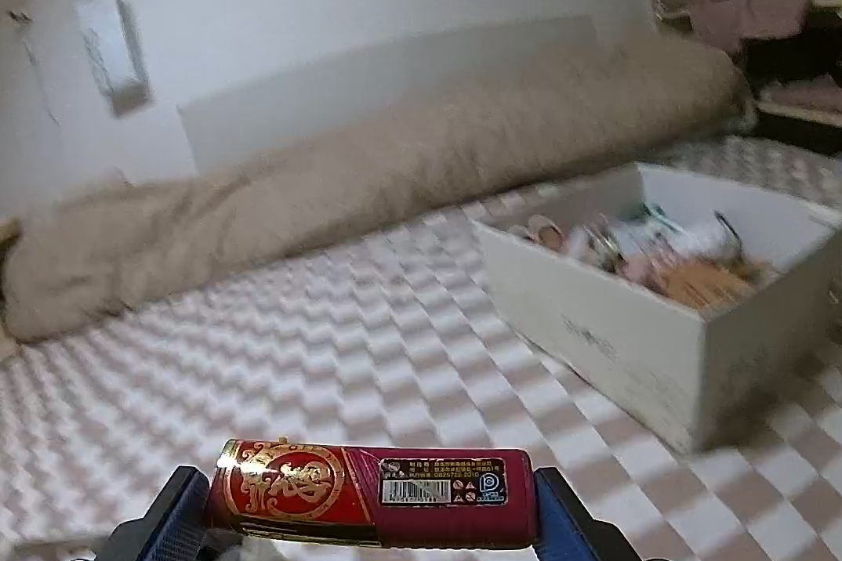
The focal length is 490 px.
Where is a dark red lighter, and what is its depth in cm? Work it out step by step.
Pixel: (372, 497)
Opposite edges: (373, 546), (377, 447)
Span in the image = sqrt((377 - 373)**2 + (546 - 447)**2) = 99 px
Actual span ~ 2.3 cm
Distance from the camera = focal length * actual span / span in the image = 490 * 2.3 / 99 = 11.4 cm
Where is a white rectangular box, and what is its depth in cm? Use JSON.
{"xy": [662, 316], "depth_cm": 27.1}
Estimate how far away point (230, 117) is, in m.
1.144
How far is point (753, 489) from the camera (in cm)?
23.9
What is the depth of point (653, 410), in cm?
31.8
